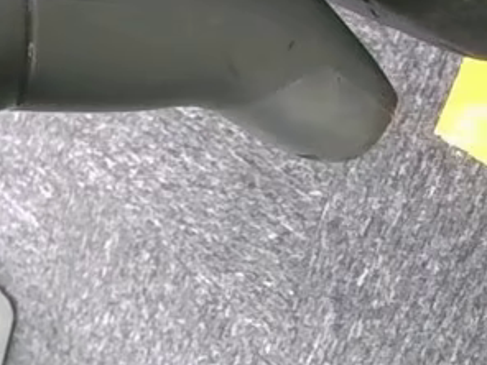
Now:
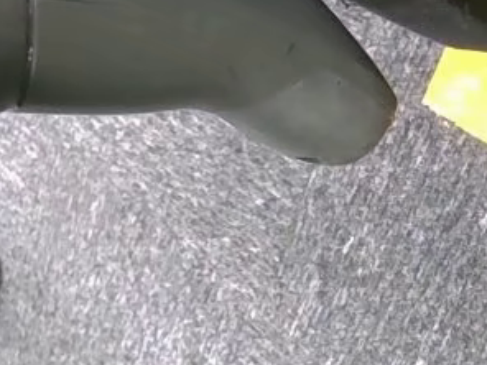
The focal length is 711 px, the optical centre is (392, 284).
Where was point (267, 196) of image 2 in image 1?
[280, 230]
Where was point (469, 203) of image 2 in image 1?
[484, 232]
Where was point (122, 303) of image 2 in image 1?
[136, 340]
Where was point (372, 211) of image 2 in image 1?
[386, 242]
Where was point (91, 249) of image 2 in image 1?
[105, 286]
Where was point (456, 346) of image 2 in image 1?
out of view
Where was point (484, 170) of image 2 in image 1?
out of view
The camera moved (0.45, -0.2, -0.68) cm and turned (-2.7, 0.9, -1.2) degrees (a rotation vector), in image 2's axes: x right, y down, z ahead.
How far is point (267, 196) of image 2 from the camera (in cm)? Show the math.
Match in image 1: (280, 230)
Lens distortion: small
Corrected for the turn = (280, 230) rotated by (2.7, -0.9, 1.2) degrees = (269, 193)
Parallax in y = 193 - 196 = -3 px, too small to triangulate
Estimated depth ~ 90.9 cm
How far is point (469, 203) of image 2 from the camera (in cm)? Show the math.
Match in image 1: (484, 232)
Lens distortion: small
Corrected for the turn = (484, 232) rotated by (2.7, -0.9, 1.2) degrees = (474, 200)
Parallax in x = 474 - 469 = 5 px, too small to triangulate
Estimated depth ~ 74.8 cm
